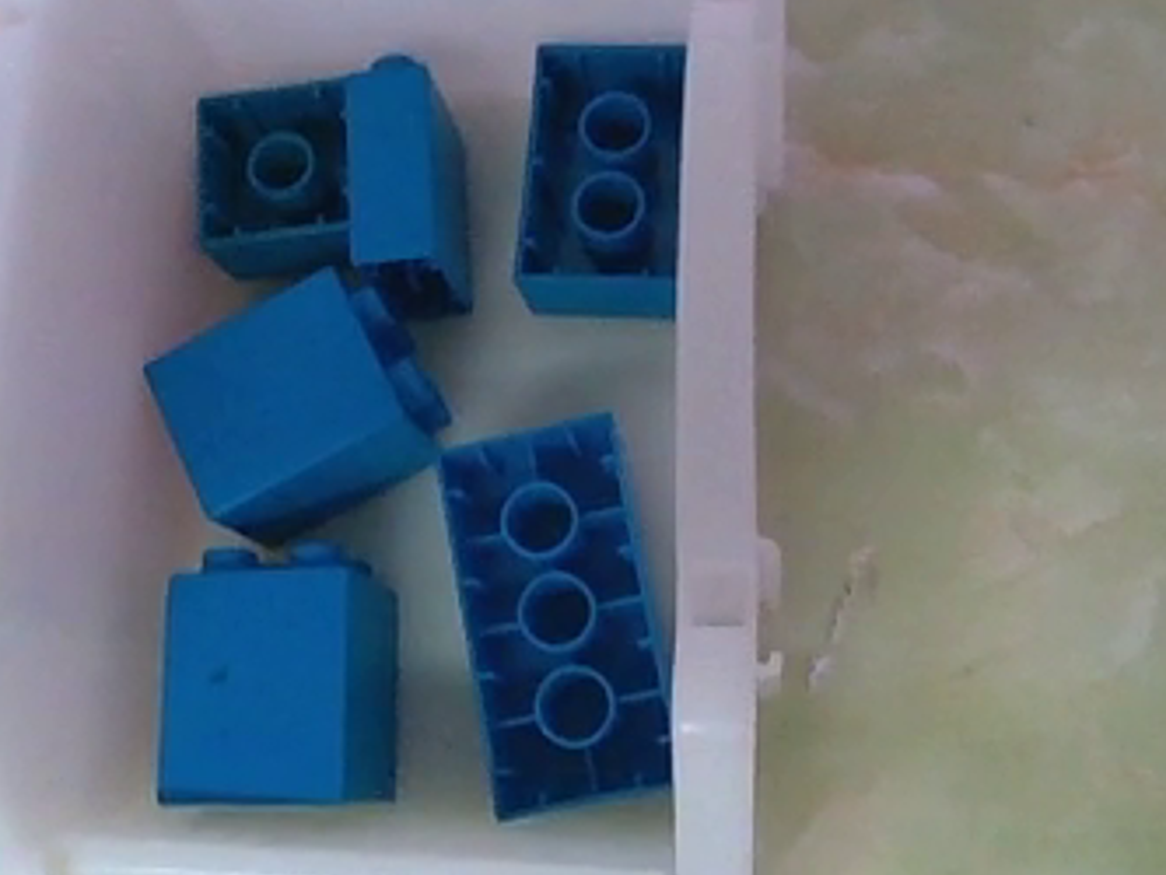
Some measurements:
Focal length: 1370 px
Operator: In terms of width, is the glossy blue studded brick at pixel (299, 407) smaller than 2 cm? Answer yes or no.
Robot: No.
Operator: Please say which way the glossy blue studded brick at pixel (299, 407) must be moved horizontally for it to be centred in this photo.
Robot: Right.
